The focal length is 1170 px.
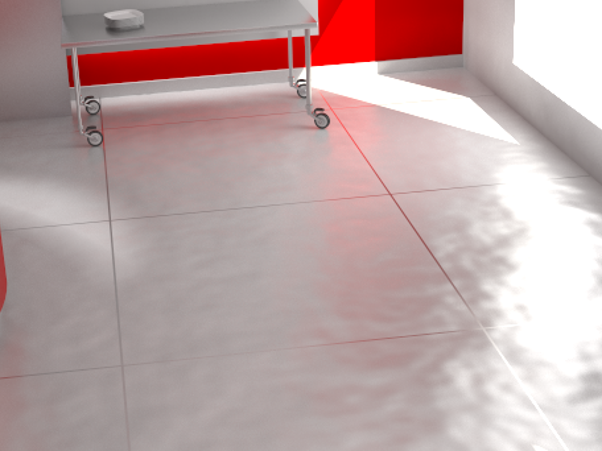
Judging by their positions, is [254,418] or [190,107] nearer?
[254,418]

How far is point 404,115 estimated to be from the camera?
7.52 metres

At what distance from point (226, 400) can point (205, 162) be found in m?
2.57

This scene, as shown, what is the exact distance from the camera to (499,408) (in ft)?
14.5

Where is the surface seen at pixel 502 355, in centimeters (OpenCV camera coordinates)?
(79, 51, 478)

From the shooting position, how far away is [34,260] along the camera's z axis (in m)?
5.67

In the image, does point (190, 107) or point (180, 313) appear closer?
point (180, 313)

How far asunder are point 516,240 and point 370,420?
5.64 ft

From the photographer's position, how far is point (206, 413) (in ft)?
14.5

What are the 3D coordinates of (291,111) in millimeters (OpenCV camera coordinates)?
(-66, -749, 7662)

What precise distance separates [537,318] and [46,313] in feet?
6.95

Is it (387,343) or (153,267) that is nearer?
(387,343)

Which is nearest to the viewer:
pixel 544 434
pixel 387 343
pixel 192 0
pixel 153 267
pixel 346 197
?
pixel 544 434

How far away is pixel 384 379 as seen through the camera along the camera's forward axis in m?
4.63

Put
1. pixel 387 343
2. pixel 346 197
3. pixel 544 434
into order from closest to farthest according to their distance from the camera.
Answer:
pixel 544 434
pixel 387 343
pixel 346 197

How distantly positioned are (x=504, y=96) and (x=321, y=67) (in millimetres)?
1339

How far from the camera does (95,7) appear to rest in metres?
7.52

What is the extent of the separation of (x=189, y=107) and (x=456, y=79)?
1.87m

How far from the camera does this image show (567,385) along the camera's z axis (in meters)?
4.57

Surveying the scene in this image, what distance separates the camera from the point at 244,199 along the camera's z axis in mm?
6307

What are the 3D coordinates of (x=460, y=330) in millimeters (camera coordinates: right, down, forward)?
(653, 431, 4966)

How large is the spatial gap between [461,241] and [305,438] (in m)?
1.81

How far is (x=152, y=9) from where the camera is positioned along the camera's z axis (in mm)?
7516
